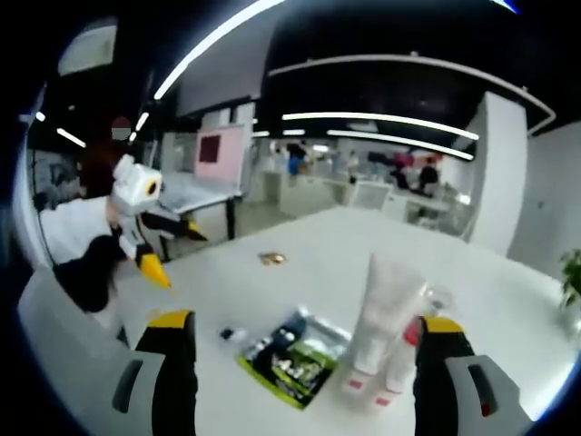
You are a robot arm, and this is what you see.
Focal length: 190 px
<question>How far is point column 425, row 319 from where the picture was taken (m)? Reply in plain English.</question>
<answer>Seen from the camera, point column 425, row 319 lies at a depth of 0.086 m.</answer>
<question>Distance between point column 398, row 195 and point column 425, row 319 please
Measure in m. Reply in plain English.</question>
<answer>The distance separating point column 398, row 195 and point column 425, row 319 is roughly 2.399 m.</answer>
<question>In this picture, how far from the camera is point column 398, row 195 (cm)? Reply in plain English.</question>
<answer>From the lens, point column 398, row 195 is about 216.0 cm away.</answer>
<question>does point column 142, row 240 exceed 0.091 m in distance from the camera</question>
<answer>yes</answer>
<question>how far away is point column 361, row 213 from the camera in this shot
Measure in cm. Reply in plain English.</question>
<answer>The z-distance from the camera to point column 361, row 213 is 110.6 cm.</answer>
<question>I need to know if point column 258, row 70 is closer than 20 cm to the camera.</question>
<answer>no</answer>
